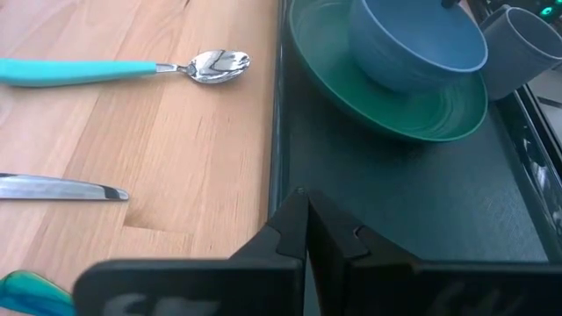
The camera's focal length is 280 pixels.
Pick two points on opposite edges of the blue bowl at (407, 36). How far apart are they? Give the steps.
Actual size ≈ 14.3 cm
Opposite edges: (349, 46), (486, 46)
Apparent size = 486 − 349 = 137 px
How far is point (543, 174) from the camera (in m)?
0.344
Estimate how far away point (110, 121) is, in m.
0.221
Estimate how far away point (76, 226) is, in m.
0.182
